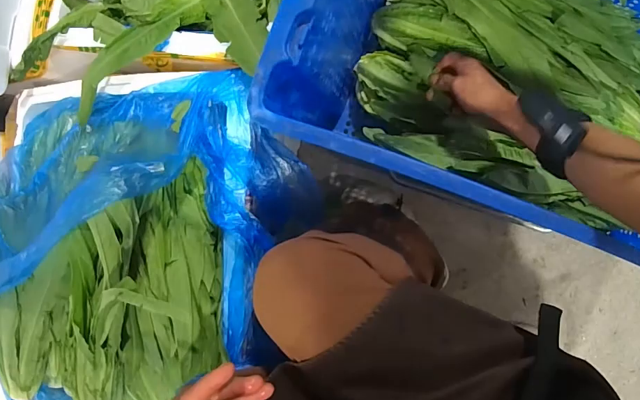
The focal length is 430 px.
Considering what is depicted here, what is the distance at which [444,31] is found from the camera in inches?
22.17

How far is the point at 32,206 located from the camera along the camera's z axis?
1.955ft

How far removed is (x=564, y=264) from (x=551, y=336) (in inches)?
17.89

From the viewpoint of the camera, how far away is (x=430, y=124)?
553 millimetres

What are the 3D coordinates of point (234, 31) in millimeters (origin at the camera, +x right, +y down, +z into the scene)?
(-108, -217, 515)

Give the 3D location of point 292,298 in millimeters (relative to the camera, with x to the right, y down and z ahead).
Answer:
(-23, 84, 361)

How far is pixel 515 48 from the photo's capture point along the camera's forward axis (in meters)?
0.529

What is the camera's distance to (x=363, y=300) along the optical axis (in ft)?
1.256

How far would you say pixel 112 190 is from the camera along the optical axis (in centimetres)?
43.7

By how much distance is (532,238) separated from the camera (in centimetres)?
74.7

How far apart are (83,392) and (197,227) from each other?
308mm

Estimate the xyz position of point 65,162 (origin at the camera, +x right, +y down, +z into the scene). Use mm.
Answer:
(-376, -56, 554)

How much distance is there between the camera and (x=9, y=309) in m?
0.554

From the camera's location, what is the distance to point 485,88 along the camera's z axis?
17.04 inches

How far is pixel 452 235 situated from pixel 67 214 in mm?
641
